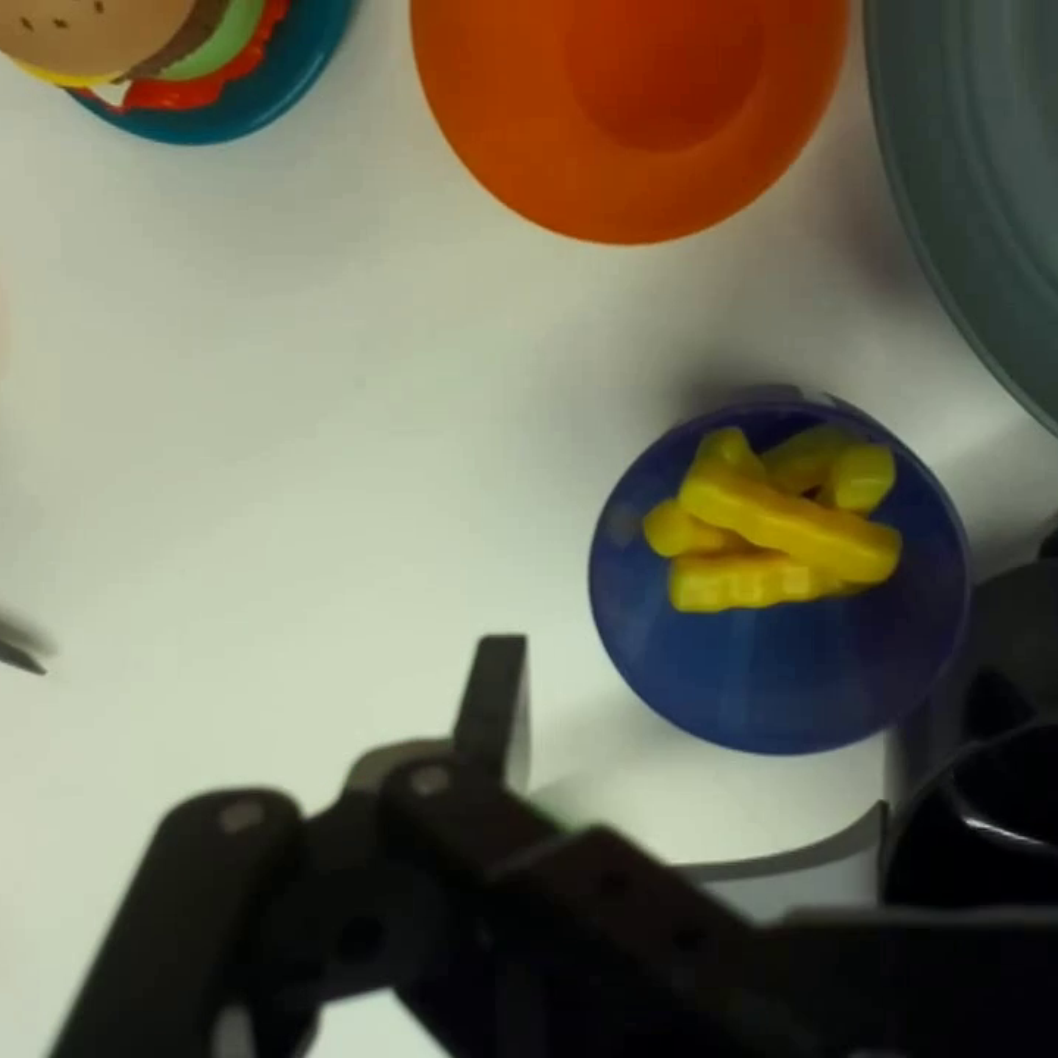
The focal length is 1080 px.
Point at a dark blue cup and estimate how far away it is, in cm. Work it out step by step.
Position in the image: (770, 676)
Endpoints: (652, 709), (910, 450)
Span in the image = √((910 − 652)² + (709 − 450)²) = 366 px
Physical span ≈ 8.3 cm
Distance from the camera = focal length × physical span ÷ span in the image = 1080 × 8.3 ÷ 366 = 24.5 cm
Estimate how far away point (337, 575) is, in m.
0.325
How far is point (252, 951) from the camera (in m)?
0.094
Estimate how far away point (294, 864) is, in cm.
10.7
